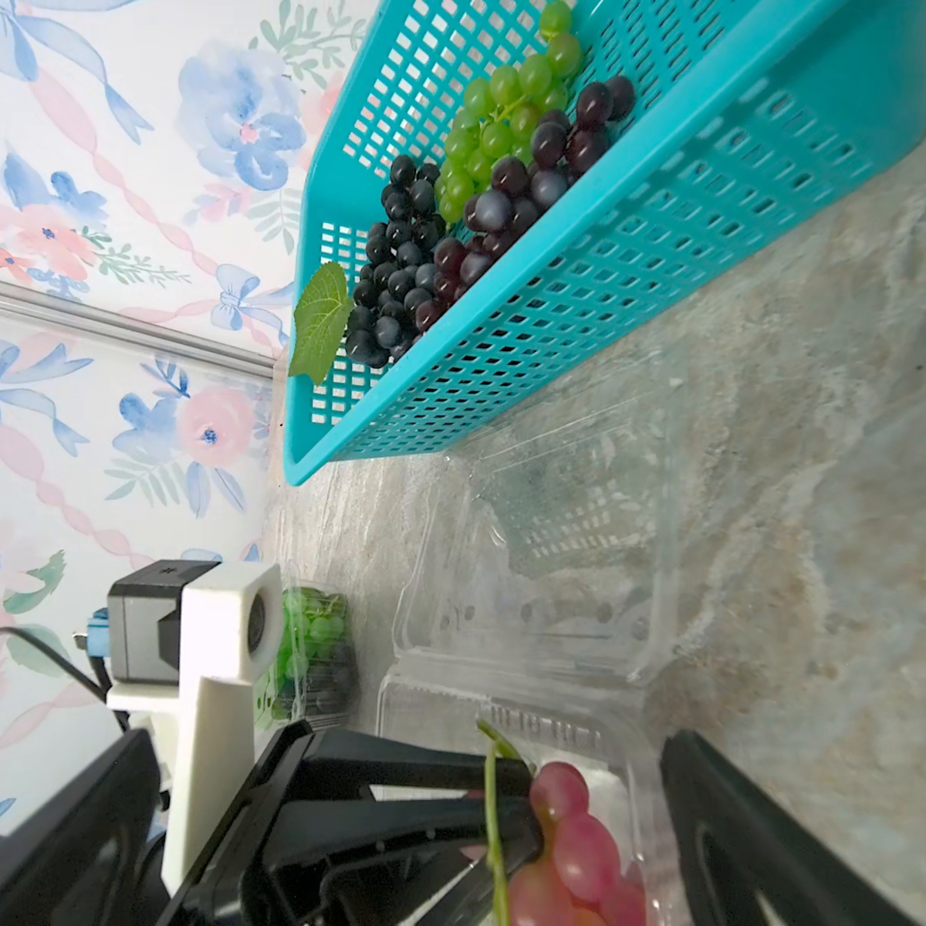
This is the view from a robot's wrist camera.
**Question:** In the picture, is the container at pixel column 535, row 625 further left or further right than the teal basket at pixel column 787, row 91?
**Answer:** left

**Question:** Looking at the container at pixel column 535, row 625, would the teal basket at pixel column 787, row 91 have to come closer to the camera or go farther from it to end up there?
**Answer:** farther

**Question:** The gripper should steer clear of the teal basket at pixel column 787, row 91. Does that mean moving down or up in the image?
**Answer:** down

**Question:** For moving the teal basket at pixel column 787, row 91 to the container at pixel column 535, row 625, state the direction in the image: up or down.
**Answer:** down

